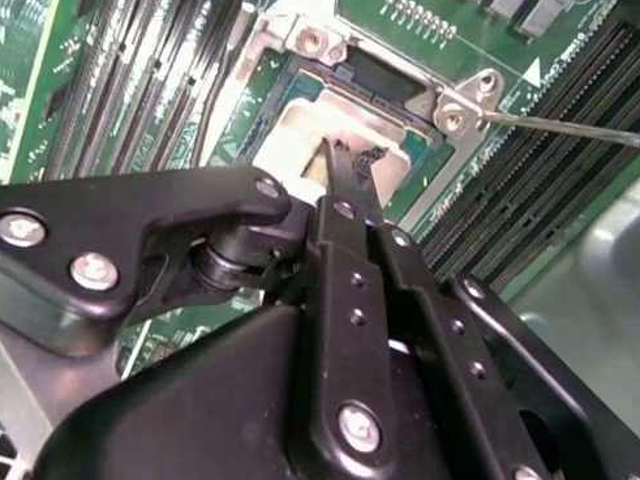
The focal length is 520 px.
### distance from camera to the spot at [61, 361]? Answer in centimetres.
about 7 cm

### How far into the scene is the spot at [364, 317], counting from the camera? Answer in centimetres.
about 8 cm

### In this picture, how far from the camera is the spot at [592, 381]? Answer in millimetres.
about 160 mm

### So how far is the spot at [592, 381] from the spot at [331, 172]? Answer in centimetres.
about 10 cm

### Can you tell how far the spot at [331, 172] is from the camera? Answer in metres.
about 0.14 m

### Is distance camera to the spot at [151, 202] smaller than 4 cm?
no

